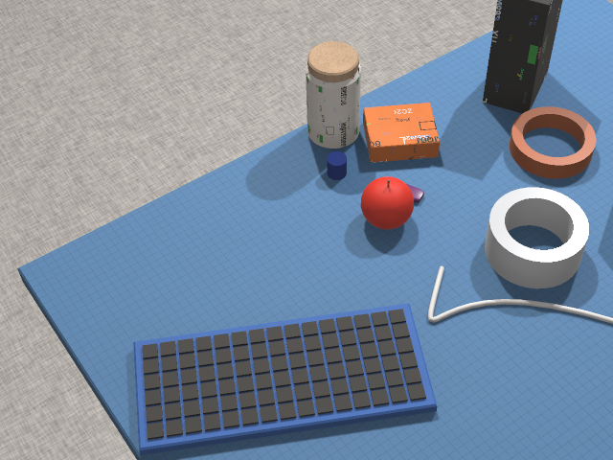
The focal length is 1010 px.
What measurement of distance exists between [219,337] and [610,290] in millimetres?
436

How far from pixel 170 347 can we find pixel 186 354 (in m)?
0.019

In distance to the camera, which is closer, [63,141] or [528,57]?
[528,57]

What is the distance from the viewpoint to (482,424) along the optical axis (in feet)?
3.339

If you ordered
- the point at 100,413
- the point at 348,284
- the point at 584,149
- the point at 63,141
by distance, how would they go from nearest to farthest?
the point at 348,284 < the point at 584,149 < the point at 100,413 < the point at 63,141

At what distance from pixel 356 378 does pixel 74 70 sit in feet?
5.750

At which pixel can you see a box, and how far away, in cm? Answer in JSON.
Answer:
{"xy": [400, 132], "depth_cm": 124.9}

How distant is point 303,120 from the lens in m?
2.431

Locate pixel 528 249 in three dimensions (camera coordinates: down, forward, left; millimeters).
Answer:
(21, 1099, -242)

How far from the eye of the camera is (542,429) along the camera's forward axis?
1012 mm

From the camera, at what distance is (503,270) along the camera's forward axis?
44.39 inches

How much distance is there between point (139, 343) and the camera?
42.26 inches

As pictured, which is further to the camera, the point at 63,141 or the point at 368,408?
the point at 63,141

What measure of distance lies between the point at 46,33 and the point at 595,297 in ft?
6.376

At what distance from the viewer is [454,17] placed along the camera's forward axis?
8.753ft

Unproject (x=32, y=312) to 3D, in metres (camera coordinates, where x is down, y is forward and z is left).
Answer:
(0.171, 2.083, 0.567)

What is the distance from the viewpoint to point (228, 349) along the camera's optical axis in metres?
1.062

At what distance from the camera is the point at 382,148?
1236 millimetres
